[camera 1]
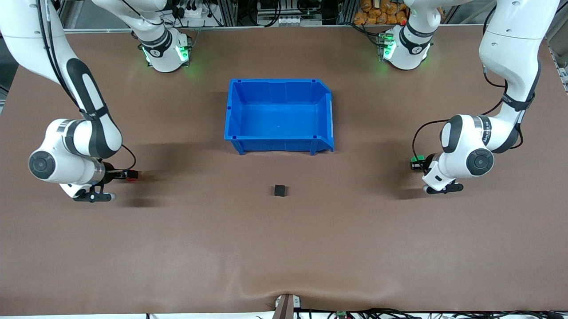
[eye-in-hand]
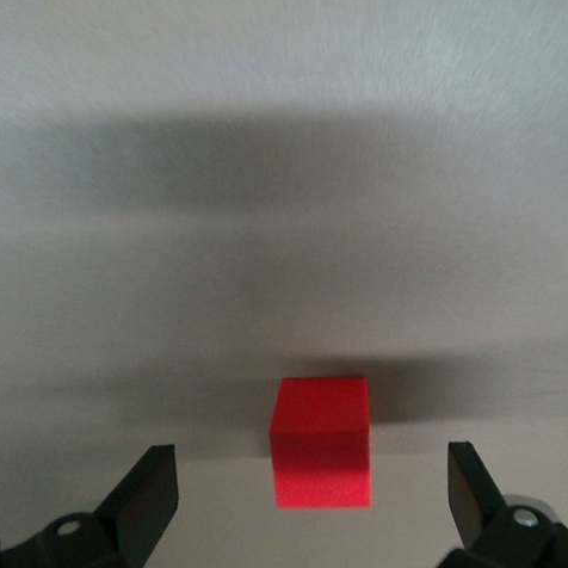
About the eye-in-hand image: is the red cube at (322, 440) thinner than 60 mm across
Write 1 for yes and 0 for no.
1

